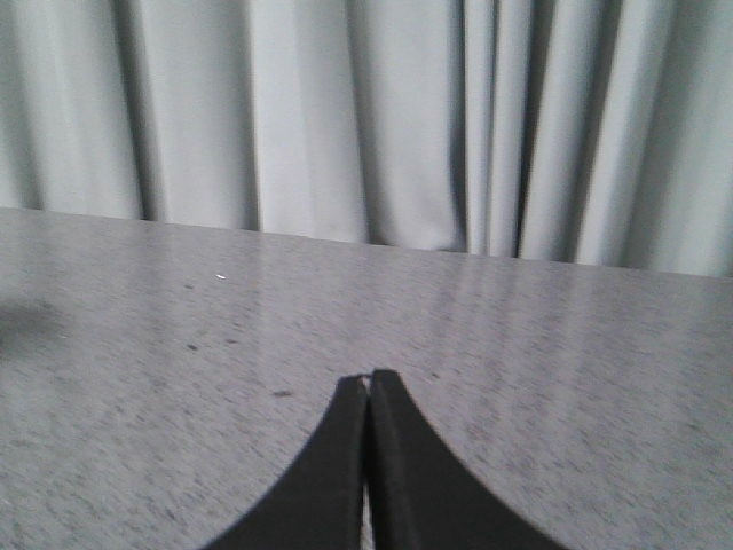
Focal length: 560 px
Can you tell me whether pixel <565, 230> or pixel <379, 319> is closer to the camera? pixel <379, 319>
Given pixel <56, 301> and pixel <703, 217>, return the one closer to the camera. pixel <56, 301>
What depth does the camera see pixel <582, 284> at (cm)? 54.2
